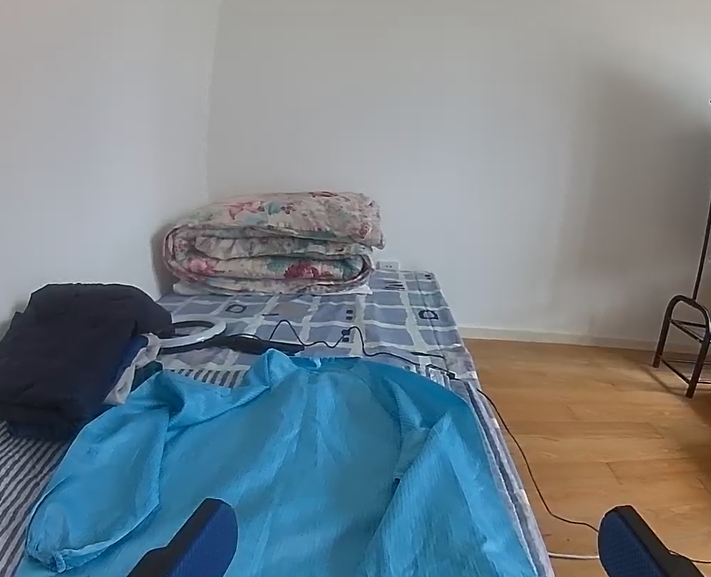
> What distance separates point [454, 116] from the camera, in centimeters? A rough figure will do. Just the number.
176
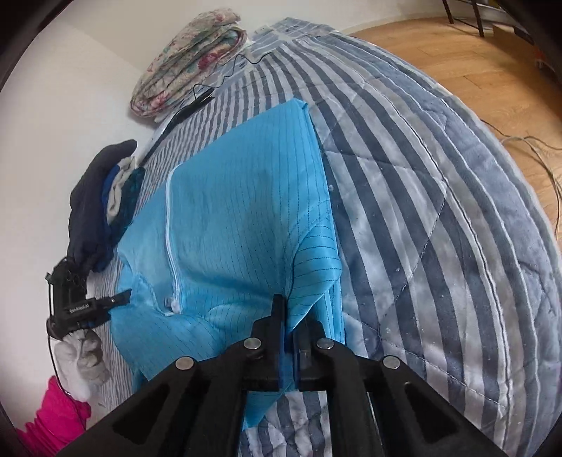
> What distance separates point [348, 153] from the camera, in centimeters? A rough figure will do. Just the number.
16
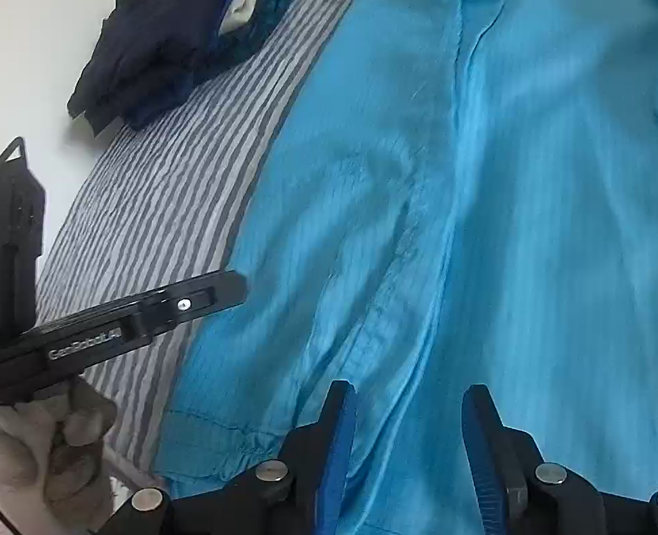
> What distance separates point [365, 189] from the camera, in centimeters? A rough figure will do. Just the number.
24
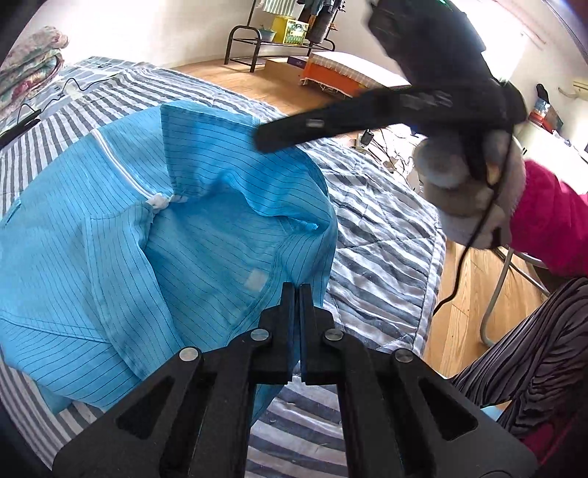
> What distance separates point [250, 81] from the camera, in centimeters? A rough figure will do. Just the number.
143
